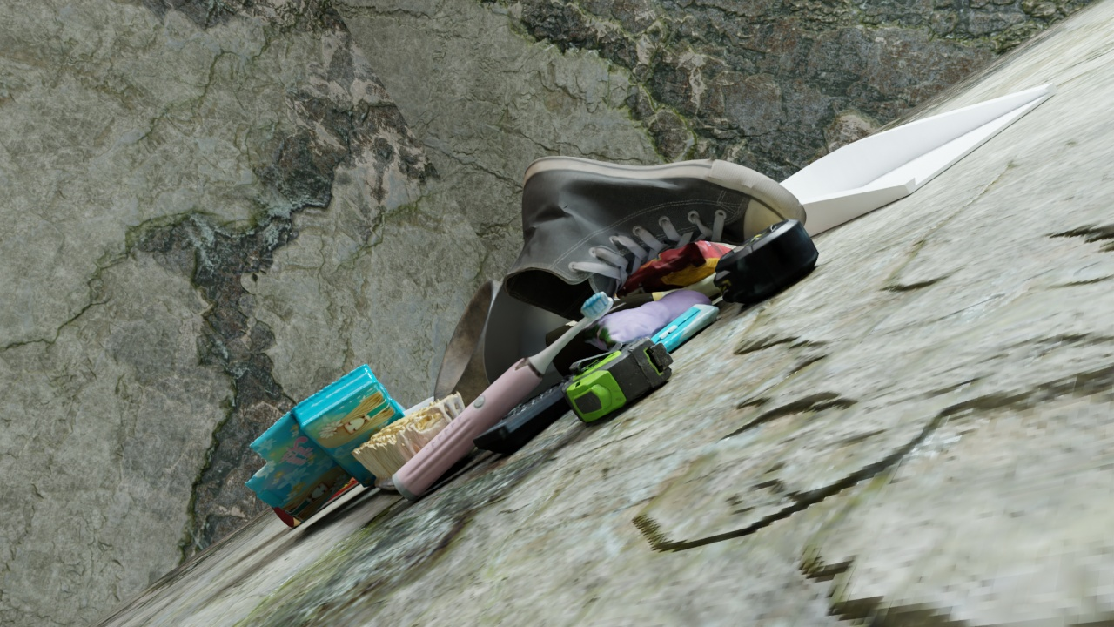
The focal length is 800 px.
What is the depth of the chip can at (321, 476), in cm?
114.8
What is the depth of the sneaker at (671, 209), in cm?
64.1
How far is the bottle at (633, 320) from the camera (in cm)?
70.4
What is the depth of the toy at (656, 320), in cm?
63.3
